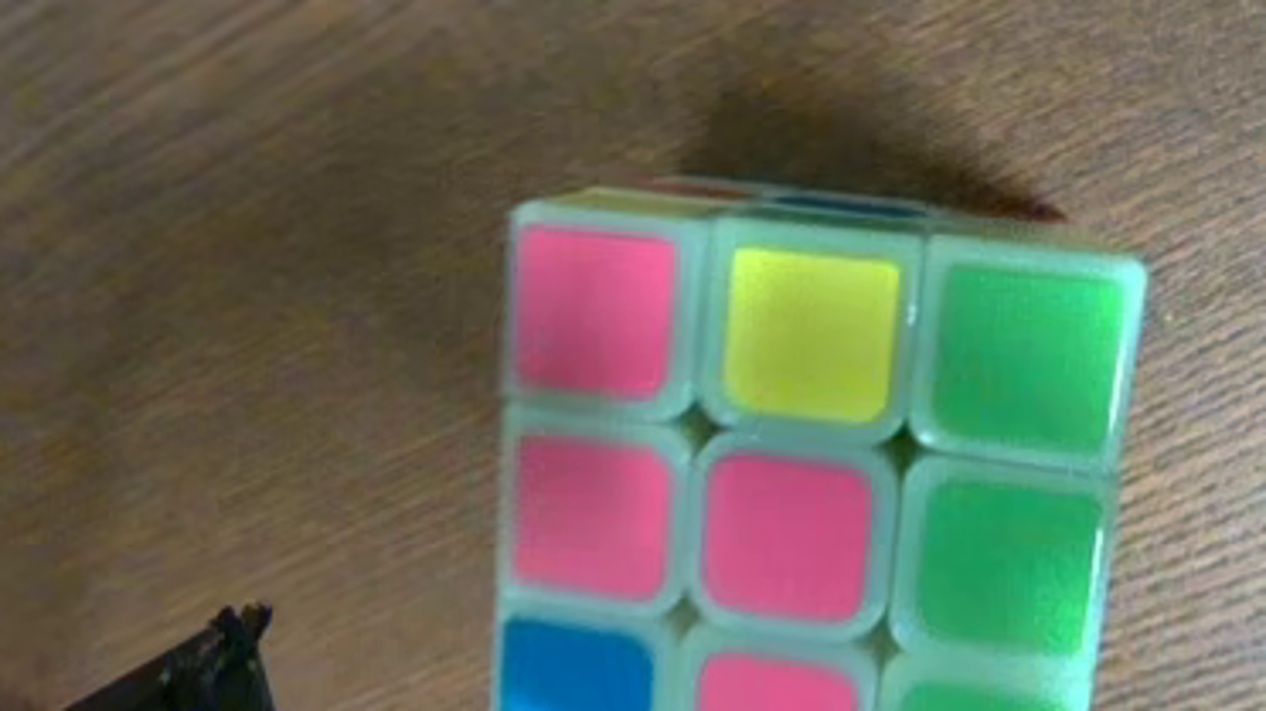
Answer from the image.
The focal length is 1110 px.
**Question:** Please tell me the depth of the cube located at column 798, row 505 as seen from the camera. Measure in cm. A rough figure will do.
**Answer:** 10 centimeters.

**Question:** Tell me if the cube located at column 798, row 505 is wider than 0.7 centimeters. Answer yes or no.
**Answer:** Yes.

